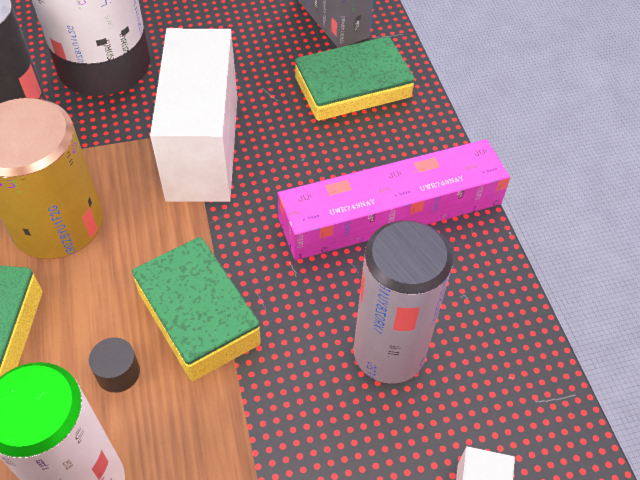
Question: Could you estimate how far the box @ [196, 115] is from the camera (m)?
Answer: approx. 0.601 m

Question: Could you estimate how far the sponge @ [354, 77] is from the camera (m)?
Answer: approx. 0.711 m

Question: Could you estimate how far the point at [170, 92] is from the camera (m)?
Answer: approx. 0.615 m

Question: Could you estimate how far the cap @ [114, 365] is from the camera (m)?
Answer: approx. 0.543 m

